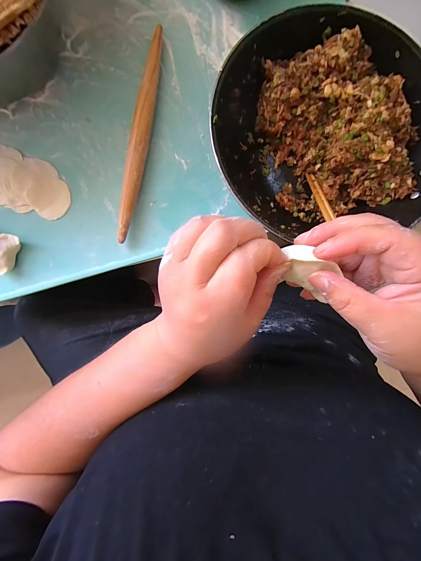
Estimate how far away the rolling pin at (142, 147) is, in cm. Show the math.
Endpoints: (159, 24), (122, 244)
True span ≈ 32.6 cm
Span in pixels = √((159 − 122)² + (244 − 24)²) = 223 px
Focal length ≈ 240 px
Distance from the camera = focal length × true span ÷ span in pixels = 240 × 32.6 ÷ 223 = 35.1 cm
